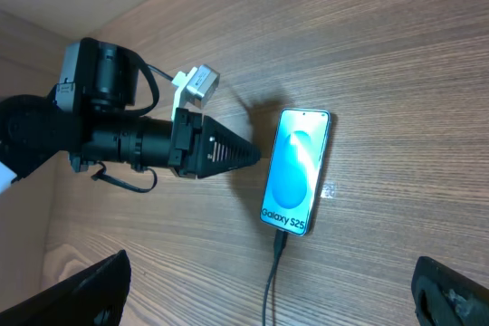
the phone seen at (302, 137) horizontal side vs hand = right
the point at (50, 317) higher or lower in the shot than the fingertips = lower
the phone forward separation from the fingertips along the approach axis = 26.0 centimetres
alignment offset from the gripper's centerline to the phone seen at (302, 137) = right 3.4 centimetres; down 4.8 centimetres
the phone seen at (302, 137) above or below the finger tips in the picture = above
